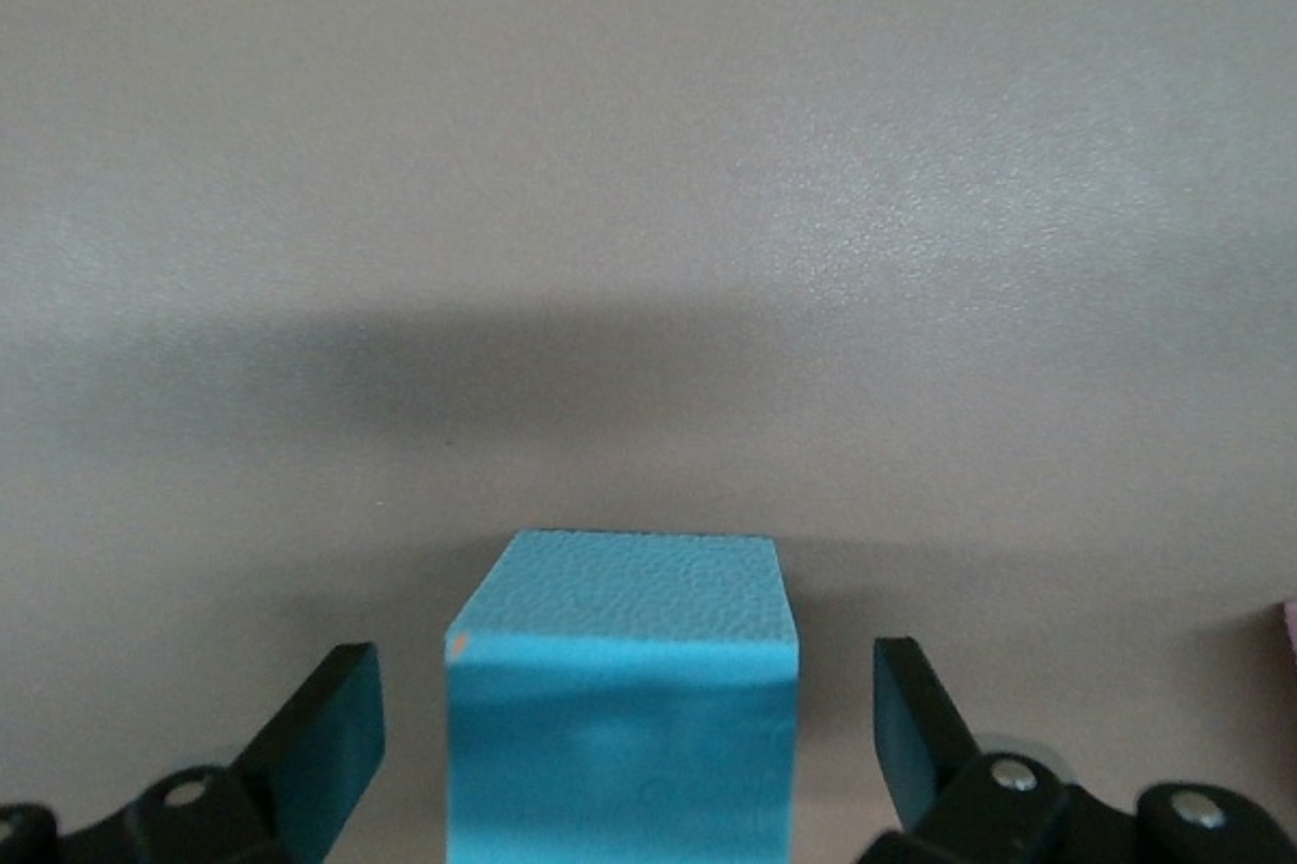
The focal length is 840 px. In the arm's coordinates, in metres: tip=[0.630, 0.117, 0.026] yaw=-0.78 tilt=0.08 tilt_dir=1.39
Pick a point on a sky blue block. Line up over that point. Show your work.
Sky blue block: at (622, 691)
Spot straight below the gripper: (629, 652)
Gap right in the image ≈ 0.002 m
Gap up in the image ≈ 0.005 m (measured in the arm's xy plane; from this camera angle, the point appears below the landing spot)
Image right, in the arm's axes = (cos(yaw), sin(yaw)) = (cos(-0.78), sin(-0.78)) = (0.711, -0.703)
Image up, in the arm's axes = (-sin(yaw), cos(yaw)) = (0.703, 0.711)
Move = gap right · image right + gap up · image up = 0.002 · (0.711, -0.703) + 0.005 · (0.703, 0.711) = (0.005, 0.002) m
Target = tip + move = (0.630, 0.117) + (0.005, 0.002) = (0.635, 0.119) m
Distance to move = √(0.005² + 0.002²) = 0.005 m
Lined up already (within 0.02 m)? 0.005 < 0.02, so yes
